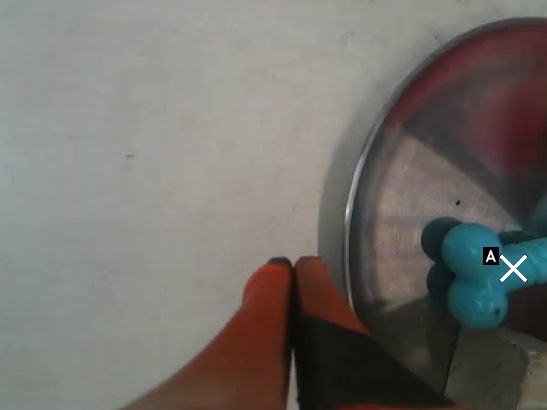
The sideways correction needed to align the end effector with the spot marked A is 11.7 cm right.
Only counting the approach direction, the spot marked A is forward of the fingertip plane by 10.8 cm.
